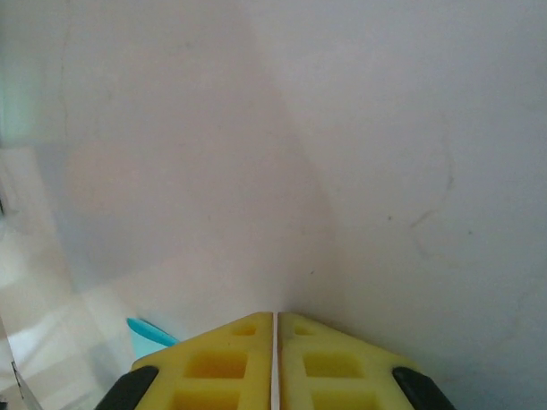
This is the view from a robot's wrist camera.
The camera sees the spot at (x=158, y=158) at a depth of 12.0 cm.
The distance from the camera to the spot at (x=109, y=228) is 16.5 cm.
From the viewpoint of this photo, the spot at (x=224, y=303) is 11.3 cm away.
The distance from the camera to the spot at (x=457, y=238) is 6.0 cm.
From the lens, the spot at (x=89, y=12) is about 12.9 cm away.
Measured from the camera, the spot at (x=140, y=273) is 15.3 cm away.
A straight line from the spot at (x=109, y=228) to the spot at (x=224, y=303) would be 8.3 cm long.
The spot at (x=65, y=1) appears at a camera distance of 14.0 cm.
